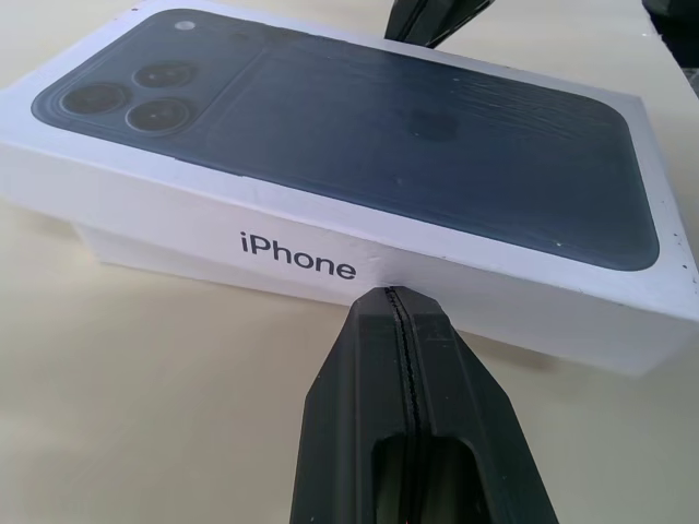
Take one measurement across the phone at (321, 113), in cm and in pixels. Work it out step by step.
Actual size ≈ 15.6 cm
Edges: (93, 56), (644, 194)
Apparent size = √((644 − 93)² + (194 − 56)²) = 568 px
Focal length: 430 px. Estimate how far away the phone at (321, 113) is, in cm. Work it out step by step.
Depth = focal length × actual size / apparent size = 430 × 15.6 / 568 = 11.8 cm
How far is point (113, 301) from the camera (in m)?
0.13
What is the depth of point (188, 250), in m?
0.11
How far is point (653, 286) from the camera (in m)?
0.09
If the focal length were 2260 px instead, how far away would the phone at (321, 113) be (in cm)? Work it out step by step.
Depth = focal length × actual size / apparent size = 2260 × 15.6 / 568 = 62.1 cm
